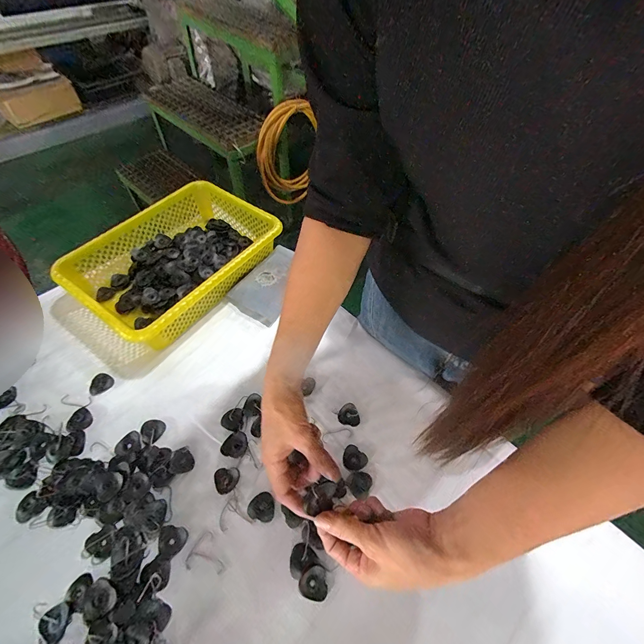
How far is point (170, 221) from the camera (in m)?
0.58
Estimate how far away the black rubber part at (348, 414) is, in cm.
50.3
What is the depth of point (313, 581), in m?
0.38
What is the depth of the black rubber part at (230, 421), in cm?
49.3
